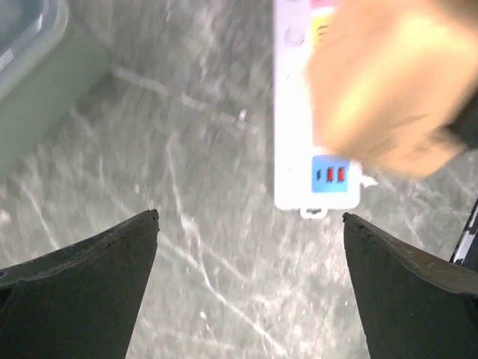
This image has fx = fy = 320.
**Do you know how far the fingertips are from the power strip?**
15.8 centimeters

